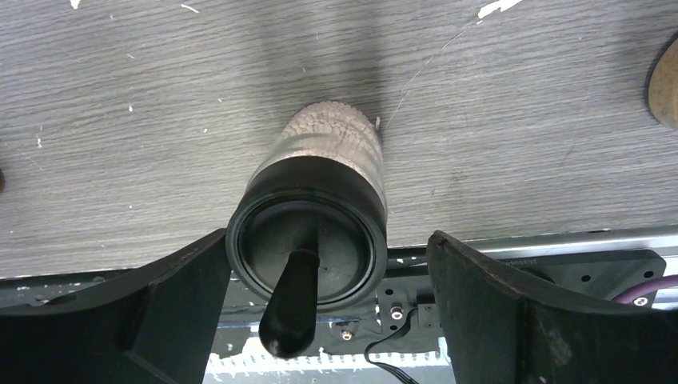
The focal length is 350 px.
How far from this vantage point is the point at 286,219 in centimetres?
11.9

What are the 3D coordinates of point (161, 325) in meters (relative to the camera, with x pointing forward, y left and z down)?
(0.089, 0.045, 0.033)

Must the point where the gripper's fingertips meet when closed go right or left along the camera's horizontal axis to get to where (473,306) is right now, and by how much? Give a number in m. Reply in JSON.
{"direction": "right", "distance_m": 0.043}

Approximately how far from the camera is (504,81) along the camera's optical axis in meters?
0.195

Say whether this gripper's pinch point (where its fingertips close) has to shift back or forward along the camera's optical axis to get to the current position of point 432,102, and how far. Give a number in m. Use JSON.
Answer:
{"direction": "forward", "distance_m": 0.055}

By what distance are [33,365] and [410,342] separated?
0.288 metres

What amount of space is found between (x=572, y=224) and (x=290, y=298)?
0.221 meters

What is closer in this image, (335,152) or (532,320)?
(532,320)

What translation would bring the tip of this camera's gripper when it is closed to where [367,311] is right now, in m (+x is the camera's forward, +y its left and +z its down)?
(0.138, -0.030, 0.078)

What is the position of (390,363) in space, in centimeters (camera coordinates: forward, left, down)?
(31.7, -5.1, 15.4)

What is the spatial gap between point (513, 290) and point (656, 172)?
20.9cm

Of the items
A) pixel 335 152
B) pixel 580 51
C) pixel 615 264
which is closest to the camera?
pixel 335 152

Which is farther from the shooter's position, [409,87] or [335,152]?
[409,87]

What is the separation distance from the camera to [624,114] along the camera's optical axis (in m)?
0.198

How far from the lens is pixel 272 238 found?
124mm

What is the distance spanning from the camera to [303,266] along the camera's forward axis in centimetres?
11.6

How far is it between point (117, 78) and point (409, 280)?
241 mm

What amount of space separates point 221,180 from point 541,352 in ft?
0.708

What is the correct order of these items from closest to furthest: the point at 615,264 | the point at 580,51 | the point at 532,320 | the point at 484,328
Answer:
the point at 532,320
the point at 484,328
the point at 580,51
the point at 615,264

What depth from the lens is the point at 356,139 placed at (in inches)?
6.40

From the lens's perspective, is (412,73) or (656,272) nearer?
(412,73)

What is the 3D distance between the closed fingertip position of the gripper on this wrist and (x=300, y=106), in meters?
0.097

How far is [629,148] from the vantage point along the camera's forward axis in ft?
0.680

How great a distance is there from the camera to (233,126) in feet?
0.726

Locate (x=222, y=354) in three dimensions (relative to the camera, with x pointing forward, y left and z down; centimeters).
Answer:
(33.0, 10.8, 15.2)

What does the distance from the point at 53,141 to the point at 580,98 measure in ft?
1.110

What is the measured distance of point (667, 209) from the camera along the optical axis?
8.84 inches
